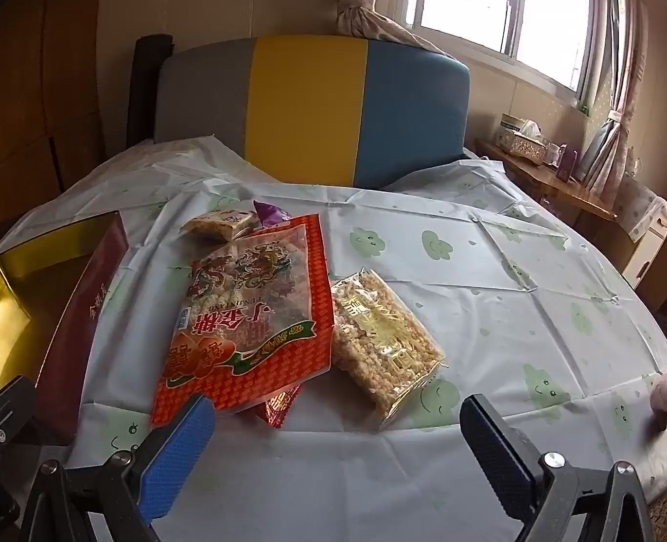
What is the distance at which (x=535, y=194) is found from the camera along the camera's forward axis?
2.578 feet

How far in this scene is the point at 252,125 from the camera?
88.1cm

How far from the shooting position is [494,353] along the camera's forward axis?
24.6cm

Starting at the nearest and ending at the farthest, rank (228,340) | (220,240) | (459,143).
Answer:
(228,340)
(220,240)
(459,143)

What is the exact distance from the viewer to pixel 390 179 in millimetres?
967

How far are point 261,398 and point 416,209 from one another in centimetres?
39.7

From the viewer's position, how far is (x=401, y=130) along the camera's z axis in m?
0.893

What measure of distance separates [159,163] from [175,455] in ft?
2.090

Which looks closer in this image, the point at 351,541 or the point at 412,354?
the point at 351,541

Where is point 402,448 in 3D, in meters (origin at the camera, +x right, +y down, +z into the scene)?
(0.046, 0.116, 0.168)

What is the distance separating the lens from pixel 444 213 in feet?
1.528

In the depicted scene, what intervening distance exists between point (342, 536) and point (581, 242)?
0.697 meters

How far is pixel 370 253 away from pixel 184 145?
2.324ft

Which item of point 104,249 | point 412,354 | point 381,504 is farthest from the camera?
point 104,249

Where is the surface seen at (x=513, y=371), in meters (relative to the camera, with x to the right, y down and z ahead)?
(0.167, 0.088, 0.228)

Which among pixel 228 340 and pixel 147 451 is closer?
pixel 147 451

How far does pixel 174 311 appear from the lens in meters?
0.241

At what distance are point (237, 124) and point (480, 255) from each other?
86.1 cm

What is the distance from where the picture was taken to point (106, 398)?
161mm

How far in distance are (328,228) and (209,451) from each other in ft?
0.961

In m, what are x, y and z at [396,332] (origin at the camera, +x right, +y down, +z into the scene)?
(0.047, 0.046, 0.217)

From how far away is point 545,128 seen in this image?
1110 mm

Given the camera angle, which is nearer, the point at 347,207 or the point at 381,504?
the point at 381,504
